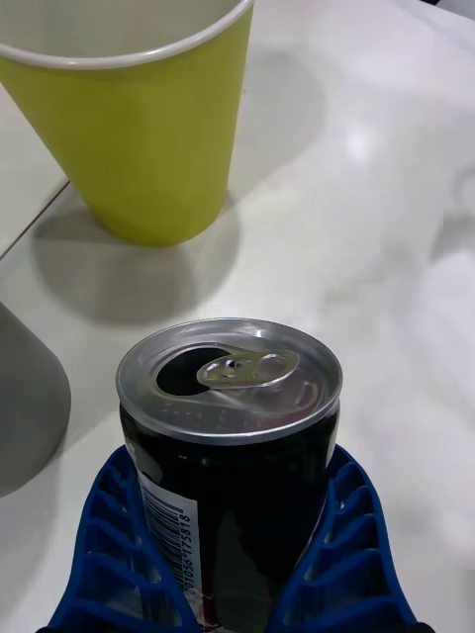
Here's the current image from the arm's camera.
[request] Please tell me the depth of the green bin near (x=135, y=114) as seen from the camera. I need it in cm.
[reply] 24.5 cm
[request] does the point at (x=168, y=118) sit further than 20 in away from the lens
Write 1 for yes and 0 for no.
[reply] 0
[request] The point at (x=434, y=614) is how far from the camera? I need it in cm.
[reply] 31.3 cm
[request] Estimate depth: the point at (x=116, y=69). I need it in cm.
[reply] 21.2 cm
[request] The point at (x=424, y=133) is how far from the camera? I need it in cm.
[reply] 49.6 cm
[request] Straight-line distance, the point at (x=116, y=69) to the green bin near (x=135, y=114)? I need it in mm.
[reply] 34 mm
